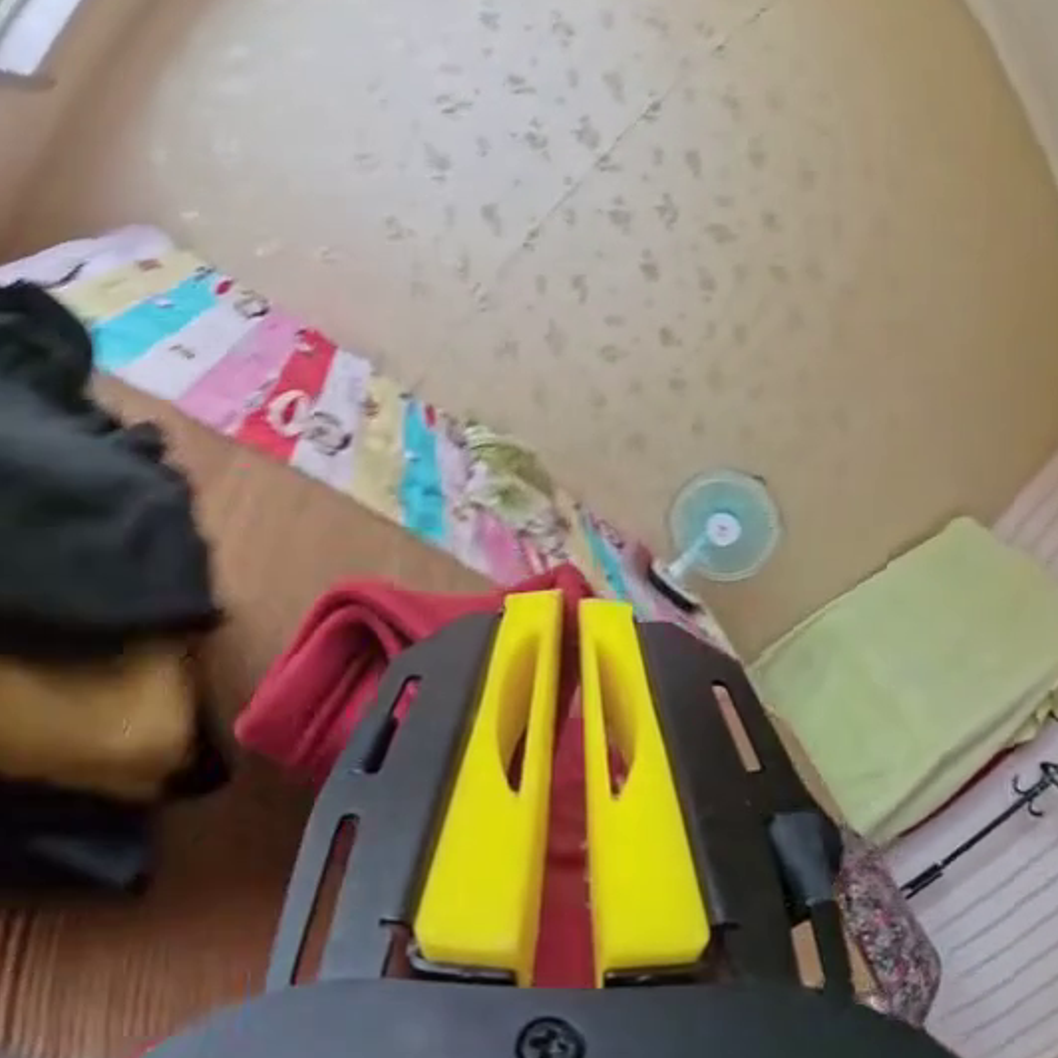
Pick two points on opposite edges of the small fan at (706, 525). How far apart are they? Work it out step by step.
Real span ≈ 34.5 cm
Opposite edges: (685, 485), (735, 580)
Span in the image = √((735 − 685)² + (580 − 485)²) = 107 px
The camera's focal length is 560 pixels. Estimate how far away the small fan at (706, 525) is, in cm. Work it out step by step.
Distance from the camera = focal length × real span ÷ span in the image = 560 × 34.5 ÷ 107 = 180.6 cm
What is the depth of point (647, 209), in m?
1.393
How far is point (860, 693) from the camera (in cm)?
220.8
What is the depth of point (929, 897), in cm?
205.4
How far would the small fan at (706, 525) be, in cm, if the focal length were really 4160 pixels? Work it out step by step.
Distance from the camera = focal length × real span ÷ span in the image = 4160 × 34.5 ÷ 107 = 1341.3 cm
